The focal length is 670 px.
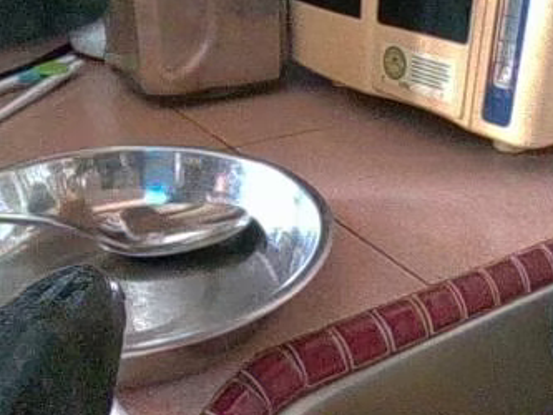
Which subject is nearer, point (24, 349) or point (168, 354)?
point (24, 349)

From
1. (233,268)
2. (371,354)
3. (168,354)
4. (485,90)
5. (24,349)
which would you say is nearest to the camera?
(24,349)

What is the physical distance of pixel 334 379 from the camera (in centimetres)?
23.5

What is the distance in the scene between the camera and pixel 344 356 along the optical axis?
0.24 metres

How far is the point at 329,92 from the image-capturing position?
0.49 m

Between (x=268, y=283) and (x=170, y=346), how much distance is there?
7.5 centimetres

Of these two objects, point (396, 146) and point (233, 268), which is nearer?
point (233, 268)

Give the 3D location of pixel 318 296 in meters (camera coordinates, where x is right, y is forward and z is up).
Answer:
(0.016, 0.263, -0.036)

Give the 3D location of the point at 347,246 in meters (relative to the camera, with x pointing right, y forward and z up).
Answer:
(0.032, 0.296, -0.018)

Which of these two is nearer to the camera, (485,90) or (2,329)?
(2,329)

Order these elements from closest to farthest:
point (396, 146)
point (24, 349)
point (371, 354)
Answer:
point (24, 349), point (371, 354), point (396, 146)

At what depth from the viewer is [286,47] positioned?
0.48m

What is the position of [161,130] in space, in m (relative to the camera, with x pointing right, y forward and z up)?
(-0.073, 0.430, 0.048)

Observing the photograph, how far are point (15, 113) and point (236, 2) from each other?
0.17 m

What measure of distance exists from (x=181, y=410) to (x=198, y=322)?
0.153ft

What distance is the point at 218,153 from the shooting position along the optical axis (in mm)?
312

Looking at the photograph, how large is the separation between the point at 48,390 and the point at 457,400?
24.0 centimetres

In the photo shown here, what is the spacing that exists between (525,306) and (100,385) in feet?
0.77

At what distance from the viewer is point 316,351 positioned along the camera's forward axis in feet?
0.77

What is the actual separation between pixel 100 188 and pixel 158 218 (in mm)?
30

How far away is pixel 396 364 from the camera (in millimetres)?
249

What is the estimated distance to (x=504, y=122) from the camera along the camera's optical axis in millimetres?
343

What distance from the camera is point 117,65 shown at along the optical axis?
1.622 ft
